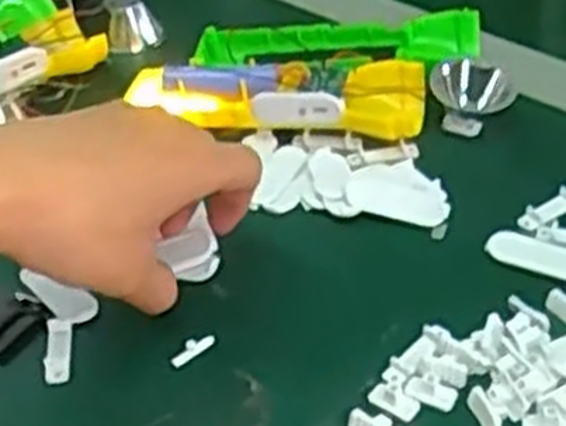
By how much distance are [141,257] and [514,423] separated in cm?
15.8

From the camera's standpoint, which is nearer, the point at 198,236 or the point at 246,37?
the point at 198,236

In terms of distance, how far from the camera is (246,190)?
0.465m

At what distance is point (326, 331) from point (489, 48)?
9.85 inches

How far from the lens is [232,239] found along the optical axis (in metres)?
0.500

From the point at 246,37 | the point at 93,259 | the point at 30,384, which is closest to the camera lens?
the point at 93,259

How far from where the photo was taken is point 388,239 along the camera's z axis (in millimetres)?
496

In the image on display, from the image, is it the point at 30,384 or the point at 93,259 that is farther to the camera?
the point at 30,384

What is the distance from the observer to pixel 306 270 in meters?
0.488

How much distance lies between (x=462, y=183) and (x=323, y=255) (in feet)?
0.270

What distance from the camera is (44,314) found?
467 mm

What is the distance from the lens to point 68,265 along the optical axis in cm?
40.0

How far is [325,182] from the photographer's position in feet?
1.692

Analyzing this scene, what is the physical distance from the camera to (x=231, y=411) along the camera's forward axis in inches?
16.57

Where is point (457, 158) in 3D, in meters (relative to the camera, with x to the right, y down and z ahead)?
(0.091, -0.029, 0.541)

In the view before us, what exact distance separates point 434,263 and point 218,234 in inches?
4.01

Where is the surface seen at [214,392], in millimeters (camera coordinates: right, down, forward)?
(-28, 74, 430)

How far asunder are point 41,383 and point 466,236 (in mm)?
202

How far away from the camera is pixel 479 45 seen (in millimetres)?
617

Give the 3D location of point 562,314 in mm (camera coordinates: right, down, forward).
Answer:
(118, 43, 441)

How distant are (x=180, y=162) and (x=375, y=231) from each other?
0.126m

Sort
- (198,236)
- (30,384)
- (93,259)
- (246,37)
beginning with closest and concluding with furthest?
(93,259) → (30,384) → (198,236) → (246,37)

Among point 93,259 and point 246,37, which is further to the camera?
point 246,37
